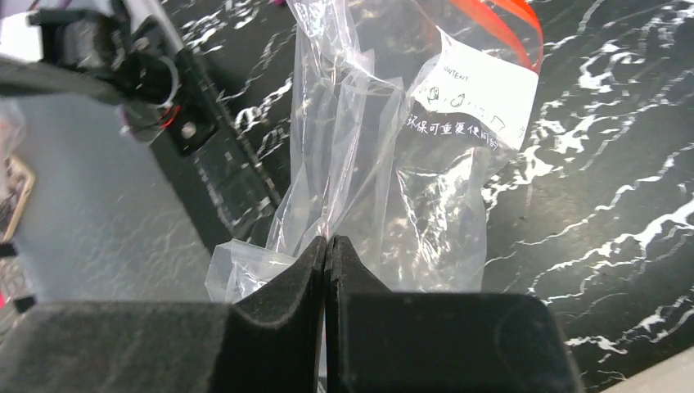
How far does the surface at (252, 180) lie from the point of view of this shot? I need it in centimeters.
41.4 cm, roughly.
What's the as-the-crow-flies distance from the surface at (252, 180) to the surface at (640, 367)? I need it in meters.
About 0.409 m, straight-line.
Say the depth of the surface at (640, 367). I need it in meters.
I'd say 0.294 m.
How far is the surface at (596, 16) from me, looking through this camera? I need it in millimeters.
About 291 mm.
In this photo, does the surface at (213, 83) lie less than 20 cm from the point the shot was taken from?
No.
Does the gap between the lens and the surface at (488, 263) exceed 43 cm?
No.
